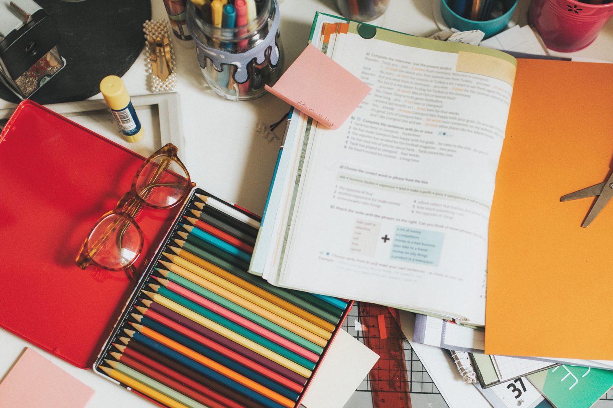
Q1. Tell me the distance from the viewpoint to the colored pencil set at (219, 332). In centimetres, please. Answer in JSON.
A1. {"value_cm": 58.4}

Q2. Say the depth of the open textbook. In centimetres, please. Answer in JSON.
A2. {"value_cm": 58.1}

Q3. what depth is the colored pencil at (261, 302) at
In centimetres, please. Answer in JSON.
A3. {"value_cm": 58.7}

